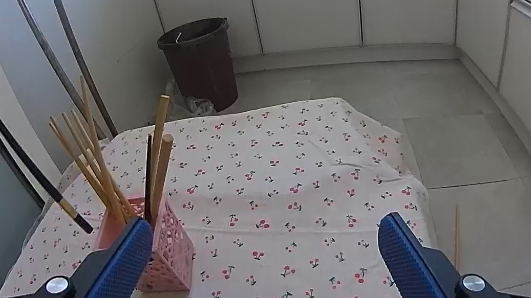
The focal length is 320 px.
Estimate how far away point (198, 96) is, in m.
1.089
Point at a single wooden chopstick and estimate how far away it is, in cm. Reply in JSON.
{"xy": [457, 233], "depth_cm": 57.9}
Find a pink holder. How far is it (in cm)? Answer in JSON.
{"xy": [169, 248], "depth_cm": 30.9}
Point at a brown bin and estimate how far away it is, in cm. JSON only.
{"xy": [200, 62], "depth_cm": 101.3}
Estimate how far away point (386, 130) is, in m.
0.536
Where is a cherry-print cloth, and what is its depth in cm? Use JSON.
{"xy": [297, 233], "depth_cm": 37.2}
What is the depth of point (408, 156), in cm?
79.8
